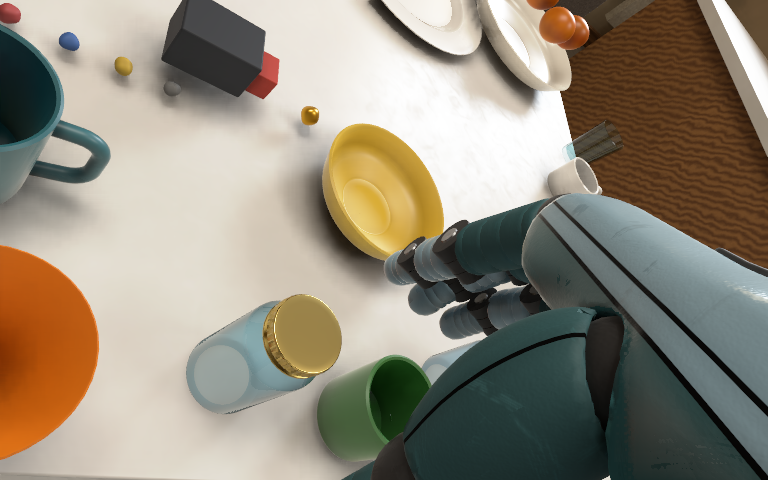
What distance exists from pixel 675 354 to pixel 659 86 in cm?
274.4

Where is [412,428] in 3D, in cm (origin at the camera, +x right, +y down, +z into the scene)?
(0.5, 3.1, 9.0)

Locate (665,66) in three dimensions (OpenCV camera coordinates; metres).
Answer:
(1.252, -0.771, 2.446)

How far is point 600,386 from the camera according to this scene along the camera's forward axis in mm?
74

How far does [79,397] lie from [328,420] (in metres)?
0.209

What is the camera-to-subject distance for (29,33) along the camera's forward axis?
41.8cm

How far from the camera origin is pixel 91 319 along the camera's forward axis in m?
0.289

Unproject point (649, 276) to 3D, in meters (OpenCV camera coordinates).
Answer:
(0.038, 0.005, 0.079)

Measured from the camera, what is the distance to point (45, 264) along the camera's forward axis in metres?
0.284

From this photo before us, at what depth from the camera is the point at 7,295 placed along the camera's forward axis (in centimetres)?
28.5

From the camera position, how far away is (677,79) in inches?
93.81

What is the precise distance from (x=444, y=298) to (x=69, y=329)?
0.707ft

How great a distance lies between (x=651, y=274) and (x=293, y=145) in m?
0.508

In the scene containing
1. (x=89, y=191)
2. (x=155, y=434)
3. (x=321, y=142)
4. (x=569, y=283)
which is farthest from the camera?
(x=321, y=142)

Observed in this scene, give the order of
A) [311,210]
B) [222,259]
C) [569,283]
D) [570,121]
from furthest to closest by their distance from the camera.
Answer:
1. [570,121]
2. [311,210]
3. [222,259]
4. [569,283]

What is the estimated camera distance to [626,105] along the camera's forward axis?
2.541 metres

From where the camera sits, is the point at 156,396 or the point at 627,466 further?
the point at 156,396

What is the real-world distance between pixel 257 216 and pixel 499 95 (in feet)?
1.905

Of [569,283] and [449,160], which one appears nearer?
[569,283]

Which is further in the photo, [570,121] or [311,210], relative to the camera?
[570,121]

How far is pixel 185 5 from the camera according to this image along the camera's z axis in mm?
448

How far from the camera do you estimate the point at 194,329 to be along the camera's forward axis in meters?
0.414

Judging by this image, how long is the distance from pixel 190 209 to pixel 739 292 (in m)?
0.435
